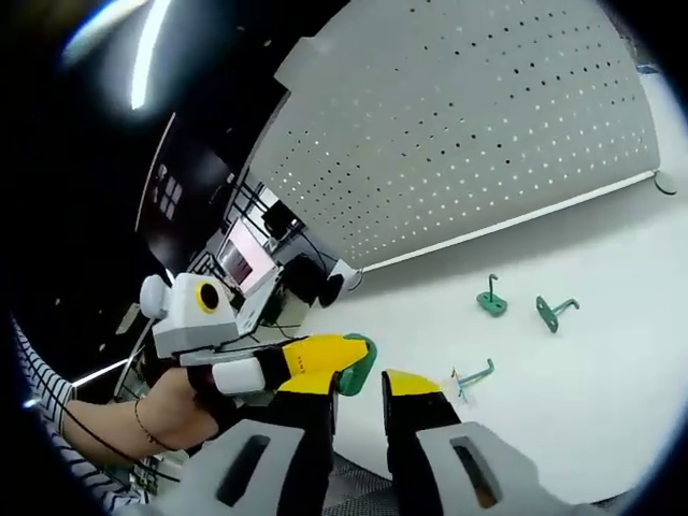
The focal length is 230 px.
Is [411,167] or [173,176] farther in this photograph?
[173,176]

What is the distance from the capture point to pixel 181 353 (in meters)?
0.12

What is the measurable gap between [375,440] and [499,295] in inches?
9.29

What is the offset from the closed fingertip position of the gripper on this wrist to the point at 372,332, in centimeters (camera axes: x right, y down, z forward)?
(1.4, 6.3, 25.1)

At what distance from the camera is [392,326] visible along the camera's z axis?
35.4cm

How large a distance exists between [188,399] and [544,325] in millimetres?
332

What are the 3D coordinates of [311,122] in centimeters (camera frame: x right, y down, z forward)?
(-7.5, -22.9, 30.9)

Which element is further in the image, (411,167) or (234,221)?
(234,221)

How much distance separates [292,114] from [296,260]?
7.817 ft

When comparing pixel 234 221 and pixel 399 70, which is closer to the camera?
pixel 399 70

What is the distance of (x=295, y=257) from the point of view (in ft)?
8.72

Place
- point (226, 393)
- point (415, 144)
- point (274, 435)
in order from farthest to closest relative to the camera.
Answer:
point (415, 144)
point (226, 393)
point (274, 435)

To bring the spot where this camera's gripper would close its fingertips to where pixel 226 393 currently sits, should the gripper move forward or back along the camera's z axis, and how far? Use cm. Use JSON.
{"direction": "back", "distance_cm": 2.4}

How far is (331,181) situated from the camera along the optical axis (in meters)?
0.39

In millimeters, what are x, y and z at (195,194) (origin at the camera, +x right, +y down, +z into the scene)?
(-519, -223, 565)

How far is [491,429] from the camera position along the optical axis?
140 mm

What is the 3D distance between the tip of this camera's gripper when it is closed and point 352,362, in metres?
0.02

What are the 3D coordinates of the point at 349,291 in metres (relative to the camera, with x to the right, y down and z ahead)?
(-0.018, 0.067, 0.541)

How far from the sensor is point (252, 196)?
4922mm

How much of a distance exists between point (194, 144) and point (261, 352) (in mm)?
699

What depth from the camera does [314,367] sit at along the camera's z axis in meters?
0.12

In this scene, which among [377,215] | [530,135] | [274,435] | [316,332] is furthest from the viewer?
[316,332]

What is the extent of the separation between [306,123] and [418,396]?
0.38 meters

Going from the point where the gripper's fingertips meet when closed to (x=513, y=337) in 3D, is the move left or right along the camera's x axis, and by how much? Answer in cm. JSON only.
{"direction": "right", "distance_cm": 15.5}

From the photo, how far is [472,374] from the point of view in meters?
0.20

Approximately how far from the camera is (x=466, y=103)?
8.05 inches

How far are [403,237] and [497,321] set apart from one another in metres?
0.24
